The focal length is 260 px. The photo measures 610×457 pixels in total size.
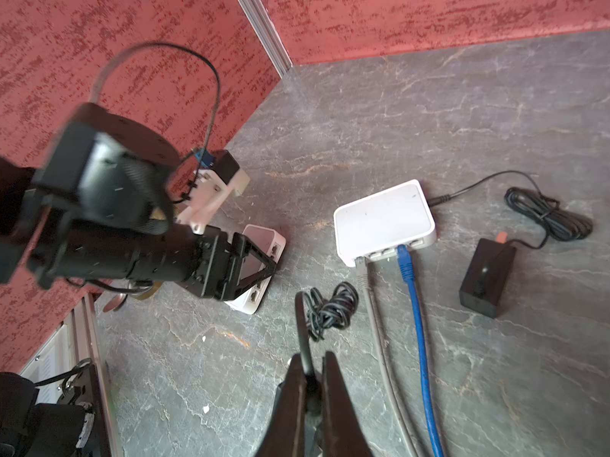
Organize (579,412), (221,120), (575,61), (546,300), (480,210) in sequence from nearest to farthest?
(579,412), (546,300), (480,210), (575,61), (221,120)

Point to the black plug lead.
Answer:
(299, 317)

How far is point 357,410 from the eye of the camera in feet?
0.743

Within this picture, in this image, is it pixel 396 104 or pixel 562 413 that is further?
pixel 396 104

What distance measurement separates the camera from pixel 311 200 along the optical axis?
386 millimetres

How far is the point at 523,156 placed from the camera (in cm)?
26.3

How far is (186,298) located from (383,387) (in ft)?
1.046

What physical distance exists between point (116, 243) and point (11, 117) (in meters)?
0.452

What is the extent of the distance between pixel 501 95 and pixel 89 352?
740mm

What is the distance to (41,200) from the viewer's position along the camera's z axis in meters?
0.174

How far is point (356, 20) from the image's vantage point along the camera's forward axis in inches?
19.67

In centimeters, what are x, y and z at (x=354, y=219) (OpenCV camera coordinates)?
(5.8, -1.1, 30.1)

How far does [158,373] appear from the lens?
1.190ft

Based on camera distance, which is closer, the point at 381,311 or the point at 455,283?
the point at 455,283

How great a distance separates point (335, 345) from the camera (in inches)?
10.34

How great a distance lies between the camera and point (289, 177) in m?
0.440

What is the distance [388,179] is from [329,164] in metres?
0.108

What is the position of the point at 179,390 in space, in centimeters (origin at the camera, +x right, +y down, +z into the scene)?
(-15.7, 19.0, 33.1)
